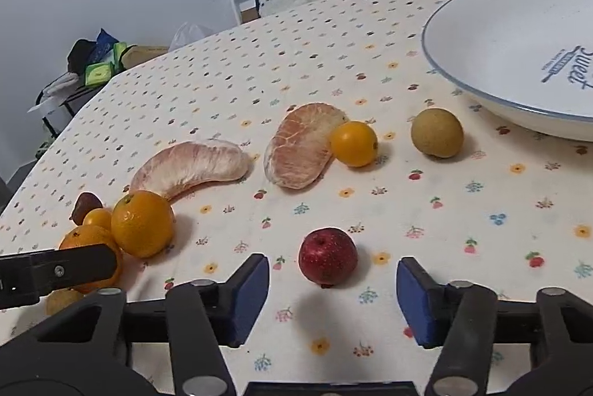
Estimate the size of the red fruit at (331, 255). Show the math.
Real span ≈ 2.4 cm
Edges: (299, 266), (355, 247)
Apparent span = √((355 − 299)² + (266 − 247)²) = 59 px
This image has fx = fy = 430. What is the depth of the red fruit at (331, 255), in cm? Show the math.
Depth = focal length × real span ÷ apparent span = 430 × 2.4 ÷ 59 = 17.5 cm
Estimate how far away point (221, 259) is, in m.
0.208
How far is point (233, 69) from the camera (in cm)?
40.7
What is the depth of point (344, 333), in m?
0.156
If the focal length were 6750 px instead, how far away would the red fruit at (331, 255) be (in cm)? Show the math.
Depth = focal length × real span ÷ apparent span = 6750 × 2.4 ÷ 59 = 274.6 cm
